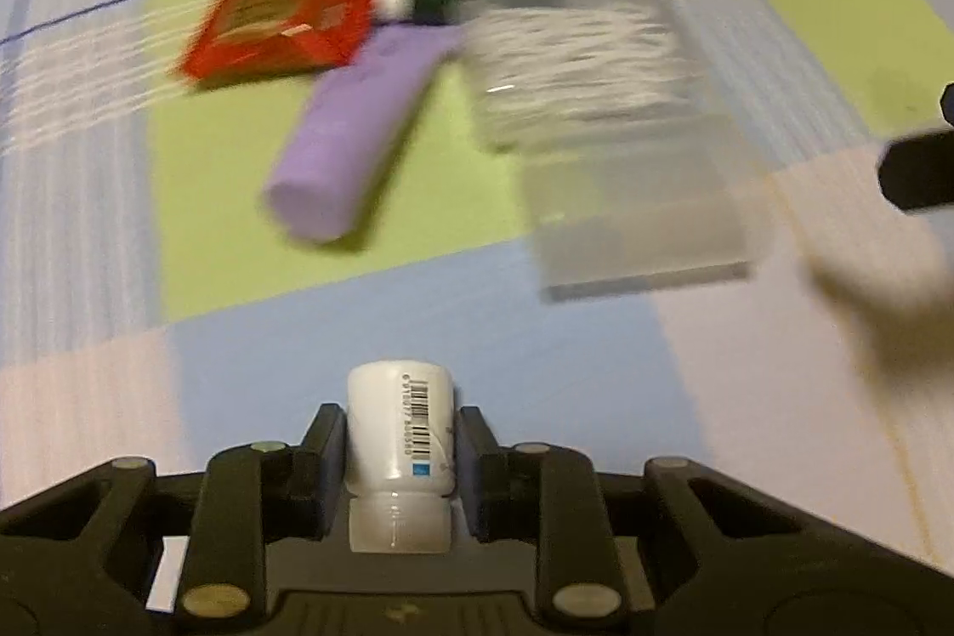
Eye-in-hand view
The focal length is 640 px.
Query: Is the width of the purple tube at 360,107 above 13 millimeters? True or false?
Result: true
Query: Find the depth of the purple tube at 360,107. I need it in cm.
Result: 19.6 centimeters
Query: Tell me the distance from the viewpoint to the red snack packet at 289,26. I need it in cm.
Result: 20.8 centimeters
